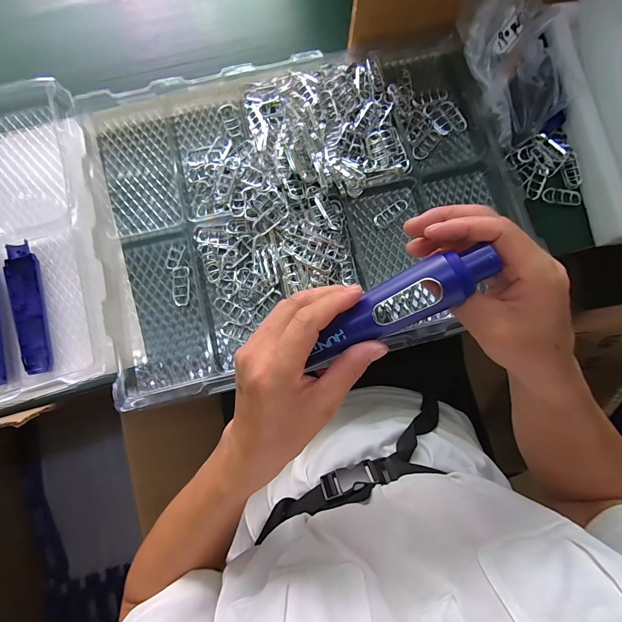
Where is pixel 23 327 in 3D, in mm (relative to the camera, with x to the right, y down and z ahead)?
(-356, 20, 402)

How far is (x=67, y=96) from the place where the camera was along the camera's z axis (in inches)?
18.50

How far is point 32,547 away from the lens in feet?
2.187

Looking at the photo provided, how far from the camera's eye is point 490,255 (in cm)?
21.5

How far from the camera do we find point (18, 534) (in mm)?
645

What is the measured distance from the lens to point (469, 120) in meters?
0.470

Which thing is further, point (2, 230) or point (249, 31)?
point (249, 31)

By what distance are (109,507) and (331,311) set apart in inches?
32.99

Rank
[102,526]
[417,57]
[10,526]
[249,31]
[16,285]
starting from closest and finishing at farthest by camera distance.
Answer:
1. [16,285]
2. [417,57]
3. [249,31]
4. [10,526]
5. [102,526]

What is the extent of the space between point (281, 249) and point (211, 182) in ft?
0.462

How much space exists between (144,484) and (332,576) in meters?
0.371

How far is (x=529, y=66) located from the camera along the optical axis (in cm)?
45.8

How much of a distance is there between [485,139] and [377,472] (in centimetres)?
45.8

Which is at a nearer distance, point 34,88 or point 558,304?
point 558,304

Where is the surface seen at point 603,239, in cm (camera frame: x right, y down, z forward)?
(38.9, -9.6, 43.6)

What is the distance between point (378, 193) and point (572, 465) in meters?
0.381

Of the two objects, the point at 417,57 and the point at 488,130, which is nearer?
the point at 488,130

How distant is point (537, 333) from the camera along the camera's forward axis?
0.722 feet

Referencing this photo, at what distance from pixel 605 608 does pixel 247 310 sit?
0.387 metres

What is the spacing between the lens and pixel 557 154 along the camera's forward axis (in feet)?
1.494

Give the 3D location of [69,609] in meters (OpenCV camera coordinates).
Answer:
(-0.495, 0.609, 0.674)

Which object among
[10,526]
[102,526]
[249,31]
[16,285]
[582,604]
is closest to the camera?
[582,604]

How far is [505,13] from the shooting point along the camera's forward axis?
43.1 centimetres
